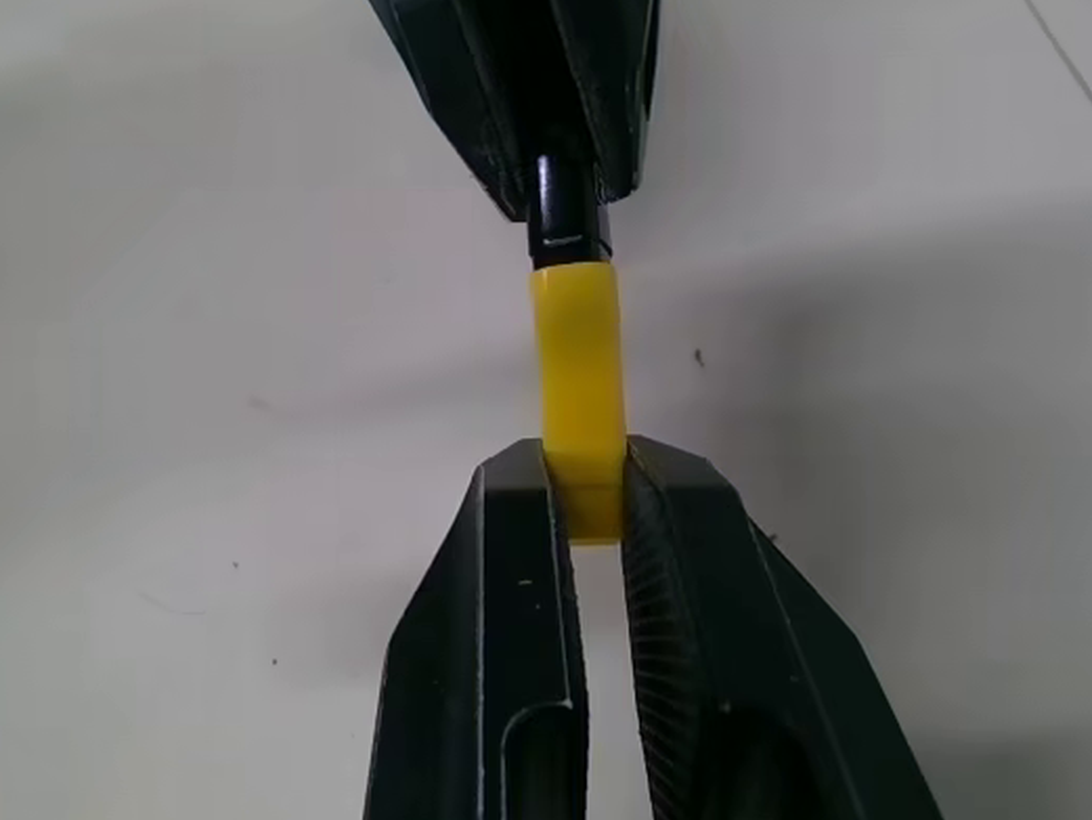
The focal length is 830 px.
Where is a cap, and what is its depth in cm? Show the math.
Pixel: (577, 393)
Edge pixels: (572, 264), (594, 545)
Apparent span = √((594 - 572)² + (545 - 264)²) = 282 px
Real span ≈ 3.2 cm
Distance = focal length · real span / apparent span = 830 · 3.2 / 282 = 9.4 cm
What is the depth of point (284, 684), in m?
0.140
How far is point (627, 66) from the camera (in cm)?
9.1
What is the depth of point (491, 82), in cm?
8.8
